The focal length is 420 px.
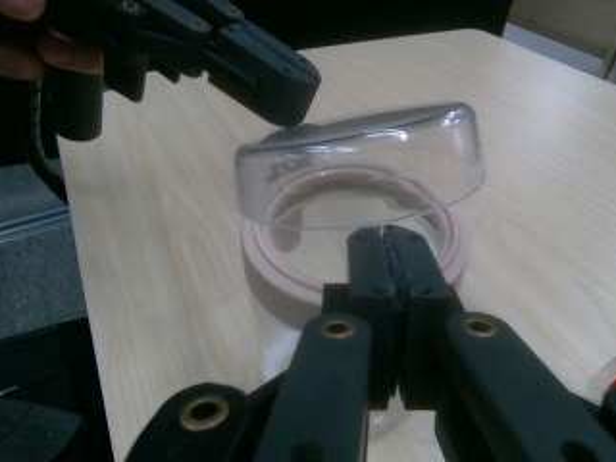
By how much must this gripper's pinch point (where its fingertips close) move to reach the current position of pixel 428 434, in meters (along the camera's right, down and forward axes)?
(0.035, 0.081, 0.068)

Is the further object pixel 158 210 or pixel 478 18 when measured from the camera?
pixel 478 18

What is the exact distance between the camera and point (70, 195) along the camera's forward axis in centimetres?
31.1

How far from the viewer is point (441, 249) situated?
0.429 feet

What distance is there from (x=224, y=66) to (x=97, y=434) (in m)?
0.25

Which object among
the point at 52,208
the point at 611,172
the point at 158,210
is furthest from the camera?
the point at 52,208

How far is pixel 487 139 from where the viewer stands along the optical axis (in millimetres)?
373

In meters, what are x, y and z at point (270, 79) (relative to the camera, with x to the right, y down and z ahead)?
(-0.014, -0.058, 0.163)

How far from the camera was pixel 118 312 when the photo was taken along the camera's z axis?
0.23 metres

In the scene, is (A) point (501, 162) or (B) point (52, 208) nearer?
(A) point (501, 162)

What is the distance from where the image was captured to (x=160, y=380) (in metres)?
0.20

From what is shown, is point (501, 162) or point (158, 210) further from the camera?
point (501, 162)

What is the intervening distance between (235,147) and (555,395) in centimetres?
33.4

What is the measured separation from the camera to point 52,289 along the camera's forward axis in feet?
3.38

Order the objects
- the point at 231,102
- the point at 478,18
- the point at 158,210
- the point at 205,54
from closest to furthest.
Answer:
1. the point at 205,54
2. the point at 158,210
3. the point at 231,102
4. the point at 478,18

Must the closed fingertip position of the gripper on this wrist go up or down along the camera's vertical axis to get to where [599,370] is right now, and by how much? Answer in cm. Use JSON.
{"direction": "down", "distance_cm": 6.3}

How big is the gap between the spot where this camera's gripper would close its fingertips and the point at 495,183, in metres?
0.25

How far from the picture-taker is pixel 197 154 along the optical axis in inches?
13.77

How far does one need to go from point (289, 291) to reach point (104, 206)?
0.787 feet

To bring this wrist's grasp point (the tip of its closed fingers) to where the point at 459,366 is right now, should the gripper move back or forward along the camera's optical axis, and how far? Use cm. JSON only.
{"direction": "back", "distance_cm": 4.8}

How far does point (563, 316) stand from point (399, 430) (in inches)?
4.71

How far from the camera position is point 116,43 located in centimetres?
14.9

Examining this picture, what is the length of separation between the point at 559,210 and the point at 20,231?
1.30 meters

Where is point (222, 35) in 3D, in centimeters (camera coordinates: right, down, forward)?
(-3.3, -7.6, 16.6)

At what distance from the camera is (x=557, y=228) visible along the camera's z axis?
28.1 centimetres

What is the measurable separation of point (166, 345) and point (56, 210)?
1.21 m

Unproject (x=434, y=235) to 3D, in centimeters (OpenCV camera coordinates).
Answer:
(4.3, 0.2, 14.0)
